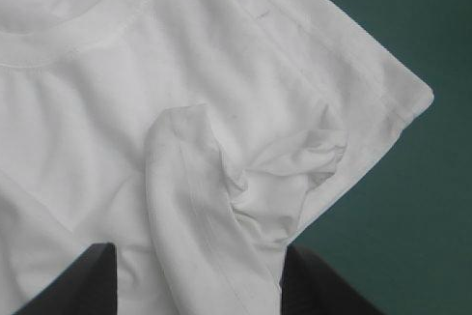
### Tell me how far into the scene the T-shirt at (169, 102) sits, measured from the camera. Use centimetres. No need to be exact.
28cm

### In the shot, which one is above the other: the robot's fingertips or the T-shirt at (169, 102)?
the T-shirt at (169, 102)

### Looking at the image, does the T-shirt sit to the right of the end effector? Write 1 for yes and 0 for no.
0

